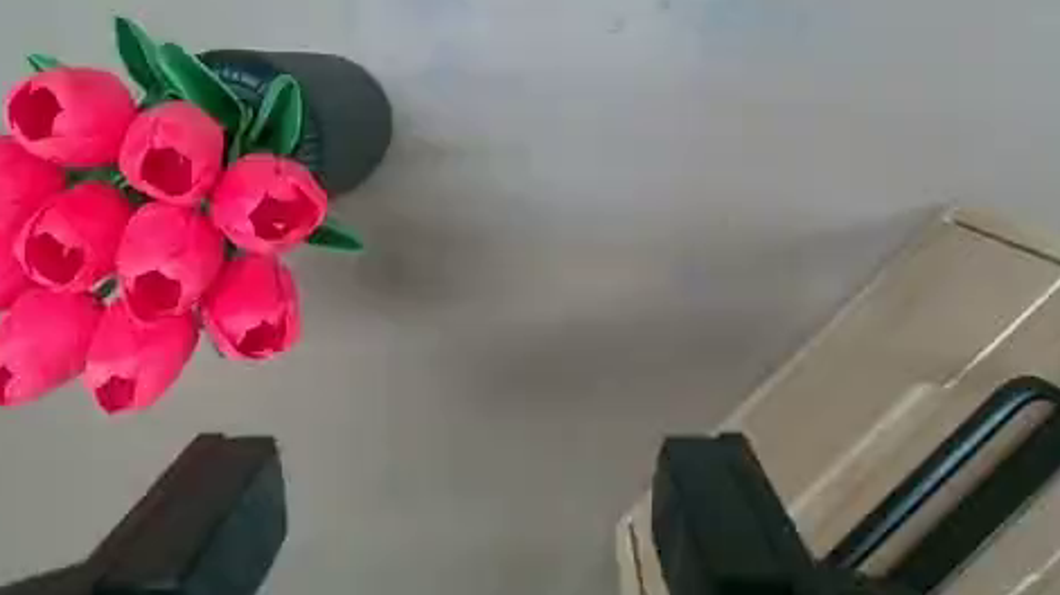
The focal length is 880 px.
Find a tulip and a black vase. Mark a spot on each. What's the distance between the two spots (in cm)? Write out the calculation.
Tulip: at (71, 113), depth ≈ 27.3 cm
Black vase: at (348, 109), depth ≈ 48.3 cm
Offset across the image ≈ 4.7 cm
Depth offset = 48.3 - 27.3 = 21.0 cm
Straight-line distance = sqrt(offset across the image^2 + depth offset^2) = sqrt(4.7^2 + 21.0^2) = 21.5 cm
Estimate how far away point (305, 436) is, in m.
0.638
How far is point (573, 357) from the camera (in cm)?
62.6
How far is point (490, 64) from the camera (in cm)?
60.1
